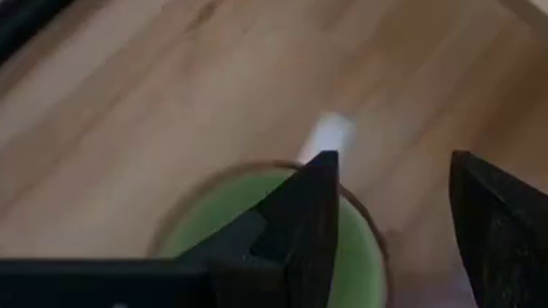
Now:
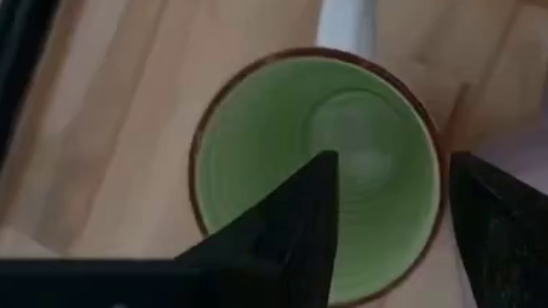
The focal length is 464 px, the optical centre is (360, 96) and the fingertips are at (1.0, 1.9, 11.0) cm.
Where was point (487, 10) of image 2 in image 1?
[428, 166]
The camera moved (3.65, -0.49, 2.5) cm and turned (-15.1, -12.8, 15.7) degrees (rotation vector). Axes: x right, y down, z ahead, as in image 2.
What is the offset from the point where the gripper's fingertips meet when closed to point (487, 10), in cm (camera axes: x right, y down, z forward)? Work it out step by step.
Match in image 1: (428, 166)
Lens distortion: small
Without the rotation = (428, 166) rotated by (15.1, 12.8, -15.7) degrees = (539, 7)
Shift in x = 539 - 487 = 52 px
Pixels from centre = 539 - 360 = 179 px
Depth = (focal length * move right - pixels from centre * move ahead) / shift = (464 * 3.65 - 179 * 2.5) / 52 = (1693.6 - 447.5) / 52 = 1246.1 / 52 = 24.0 cm
Right of the camera = (x - centre x) * depth / focal length = (487 - 360) * 24.0 / 464 = 6.6 cm
Down from the camera = (y - centre y) * depth / focal length = (10 - 96) * 24.0 / 464 = -4.4 cm
Offset = (right, down, depth) - fingertips = (6.6, -4.4, 24.0) - (1.0, 1.9, 11.0) = (5.6, -6.3, 13.0) cm
Between the fingers? no
